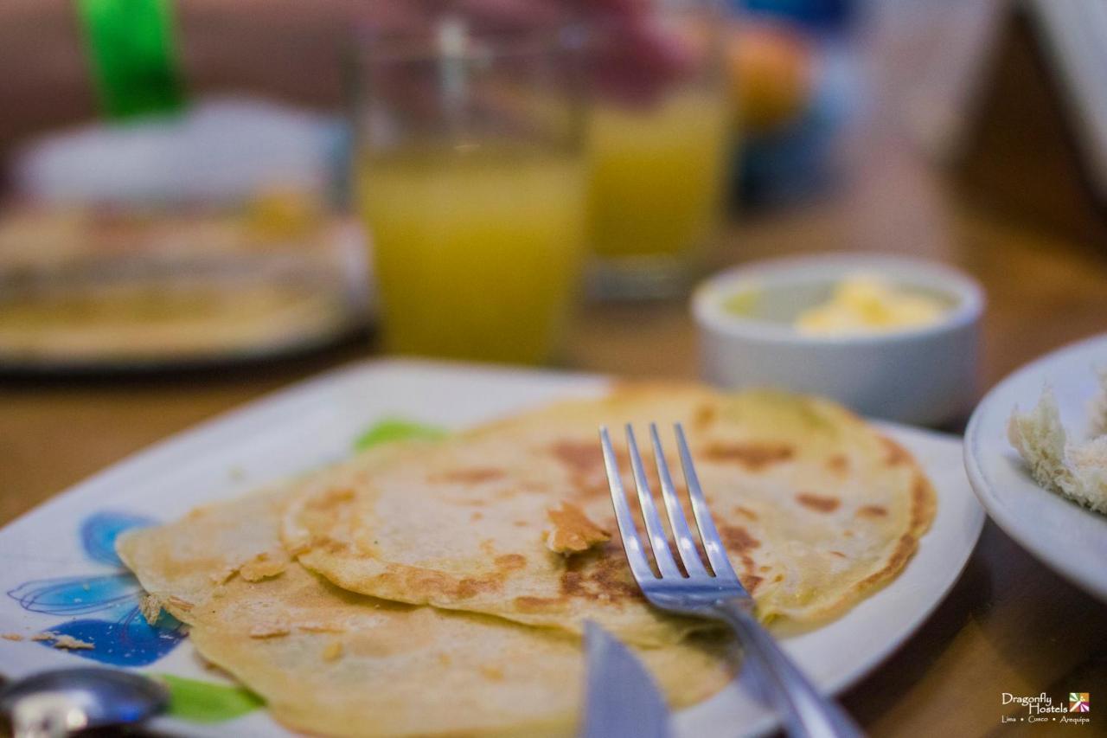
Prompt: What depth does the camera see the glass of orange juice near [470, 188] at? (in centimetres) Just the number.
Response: 55.7

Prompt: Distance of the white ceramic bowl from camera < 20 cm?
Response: nope

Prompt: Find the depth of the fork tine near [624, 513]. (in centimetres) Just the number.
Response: 38.0

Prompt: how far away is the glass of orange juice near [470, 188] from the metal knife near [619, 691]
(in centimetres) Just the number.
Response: 26.8

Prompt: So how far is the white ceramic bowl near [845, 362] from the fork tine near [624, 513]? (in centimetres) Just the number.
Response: 12.2

